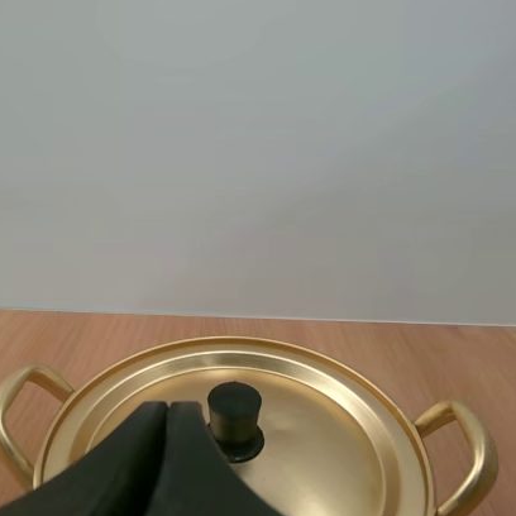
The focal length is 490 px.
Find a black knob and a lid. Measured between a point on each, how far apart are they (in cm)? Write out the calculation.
Black knob: pixel (235, 402), depth ≈ 20.4 cm
Lid: pixel (339, 466), depth ≈ 21.2 cm
Offset across the image ≈ 5.4 cm
Depth offset = 21.2 − 20.4 = 0.8 cm
Straight-line distance = √(offset across the image² + depth offset²) = √(5.4² + 0.8²) = 5.5 cm
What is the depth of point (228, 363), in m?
0.277
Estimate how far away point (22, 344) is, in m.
0.401
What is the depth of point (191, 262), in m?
0.422
